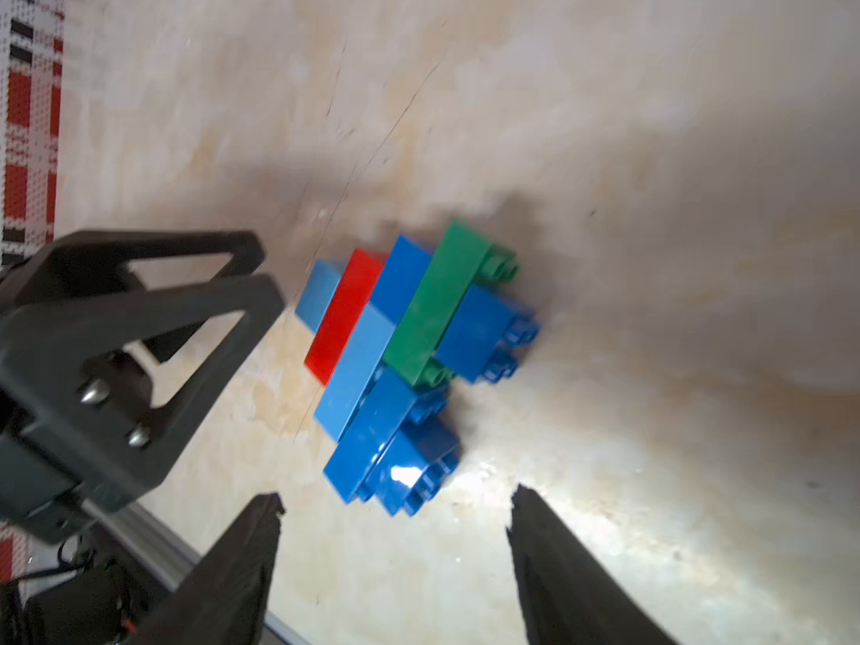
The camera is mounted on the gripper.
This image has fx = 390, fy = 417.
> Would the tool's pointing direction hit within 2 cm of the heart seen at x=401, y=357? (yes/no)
Yes
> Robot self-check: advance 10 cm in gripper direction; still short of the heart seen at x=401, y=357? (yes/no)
No
